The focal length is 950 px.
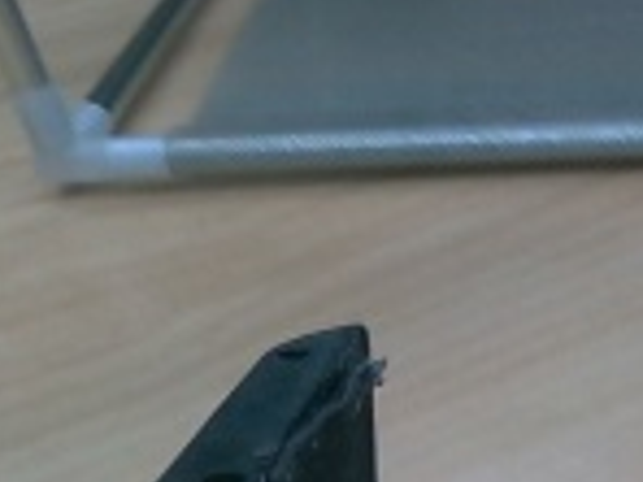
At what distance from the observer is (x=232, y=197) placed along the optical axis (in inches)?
10.47

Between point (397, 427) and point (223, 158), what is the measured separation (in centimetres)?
10.9

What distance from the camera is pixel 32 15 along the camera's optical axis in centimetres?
38.7

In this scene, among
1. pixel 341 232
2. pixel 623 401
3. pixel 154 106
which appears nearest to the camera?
pixel 623 401

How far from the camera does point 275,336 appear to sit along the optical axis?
0.712 feet

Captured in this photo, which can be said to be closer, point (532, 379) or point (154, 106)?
point (532, 379)

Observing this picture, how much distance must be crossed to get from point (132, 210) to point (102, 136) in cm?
3.0

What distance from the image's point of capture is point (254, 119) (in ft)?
0.98

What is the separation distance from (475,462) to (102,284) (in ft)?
0.36

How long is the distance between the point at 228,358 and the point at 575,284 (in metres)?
0.08

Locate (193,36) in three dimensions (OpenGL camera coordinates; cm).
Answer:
(-4.1, 6.9, -35.2)

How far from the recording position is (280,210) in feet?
0.84

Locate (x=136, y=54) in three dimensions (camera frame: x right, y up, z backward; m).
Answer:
(-0.057, 0.060, -0.336)

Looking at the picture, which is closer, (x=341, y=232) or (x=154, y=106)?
(x=341, y=232)

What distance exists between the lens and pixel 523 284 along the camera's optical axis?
0.706 feet

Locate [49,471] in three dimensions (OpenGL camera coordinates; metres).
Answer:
(-0.052, -0.046, -0.198)

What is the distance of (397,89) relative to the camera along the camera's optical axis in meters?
0.30

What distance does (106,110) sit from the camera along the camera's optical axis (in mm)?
303

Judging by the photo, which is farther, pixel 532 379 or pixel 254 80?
pixel 254 80

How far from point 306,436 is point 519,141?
186 mm

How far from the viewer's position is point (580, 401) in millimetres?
182

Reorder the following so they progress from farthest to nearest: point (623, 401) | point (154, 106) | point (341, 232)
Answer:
point (154, 106) → point (341, 232) → point (623, 401)

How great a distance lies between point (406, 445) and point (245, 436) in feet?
0.35
